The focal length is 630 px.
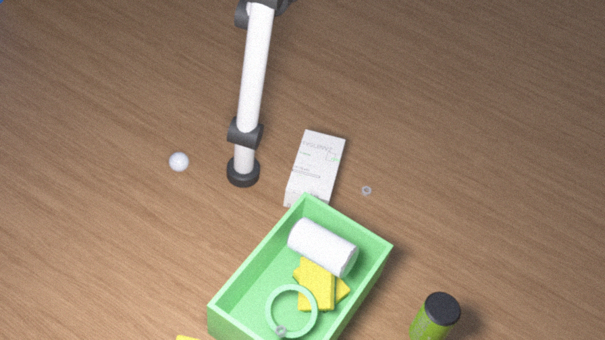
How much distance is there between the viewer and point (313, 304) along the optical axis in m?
1.138

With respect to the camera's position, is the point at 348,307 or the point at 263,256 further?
the point at 263,256

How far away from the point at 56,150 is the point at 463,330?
0.930 meters

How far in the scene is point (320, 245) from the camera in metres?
1.132

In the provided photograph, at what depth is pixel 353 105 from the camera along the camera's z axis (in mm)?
1549

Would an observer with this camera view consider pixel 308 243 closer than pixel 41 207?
Yes

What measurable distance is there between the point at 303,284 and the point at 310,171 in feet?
0.833

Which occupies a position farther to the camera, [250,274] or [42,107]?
[42,107]

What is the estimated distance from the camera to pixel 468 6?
1841mm

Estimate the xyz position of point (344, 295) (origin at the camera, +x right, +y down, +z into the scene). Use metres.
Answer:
(0.079, 0.240, 1.205)

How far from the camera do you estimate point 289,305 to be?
47.50 inches

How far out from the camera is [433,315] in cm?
109.6

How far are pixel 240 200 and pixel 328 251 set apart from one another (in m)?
0.294

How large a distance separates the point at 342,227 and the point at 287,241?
0.122 metres

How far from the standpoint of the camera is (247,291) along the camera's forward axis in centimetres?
121.3

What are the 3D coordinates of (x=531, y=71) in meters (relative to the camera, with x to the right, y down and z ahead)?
(0.616, -0.265, 1.696)

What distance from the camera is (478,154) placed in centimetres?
149.6
